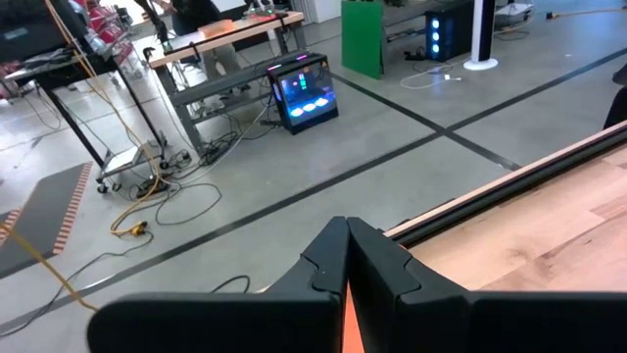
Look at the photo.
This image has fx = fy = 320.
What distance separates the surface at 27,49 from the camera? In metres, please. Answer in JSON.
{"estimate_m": 2.121}
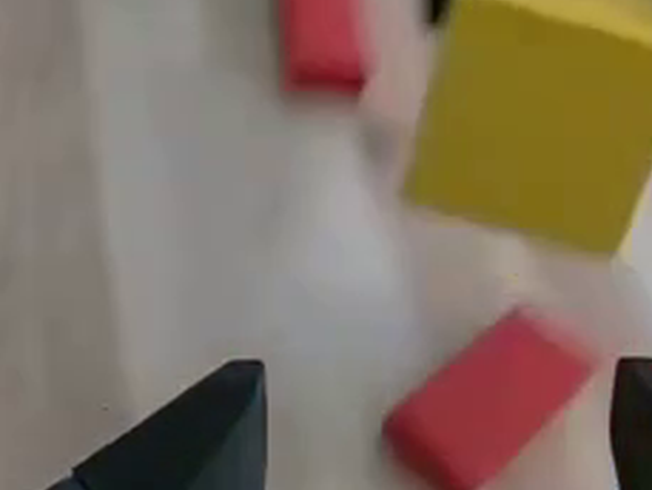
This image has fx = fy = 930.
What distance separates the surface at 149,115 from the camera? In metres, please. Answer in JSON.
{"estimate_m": 0.313}
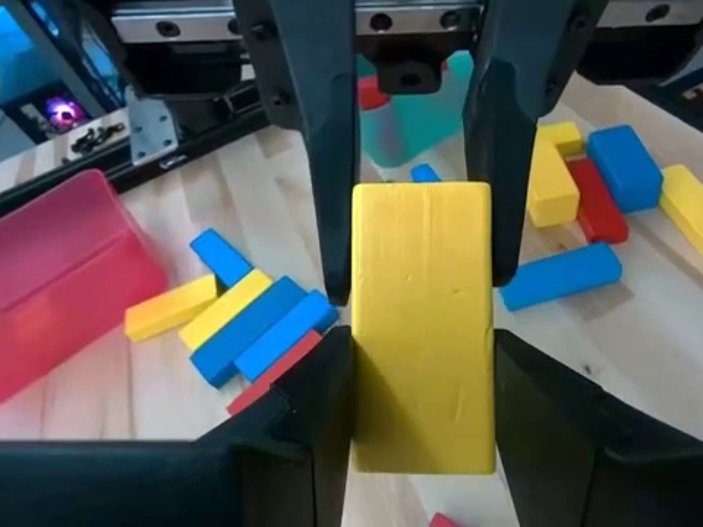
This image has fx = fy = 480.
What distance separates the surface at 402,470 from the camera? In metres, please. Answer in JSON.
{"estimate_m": 0.094}
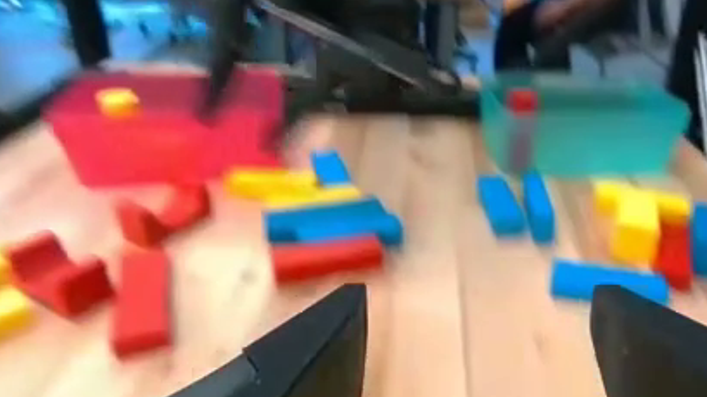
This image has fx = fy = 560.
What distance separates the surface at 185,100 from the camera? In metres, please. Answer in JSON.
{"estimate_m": 0.600}
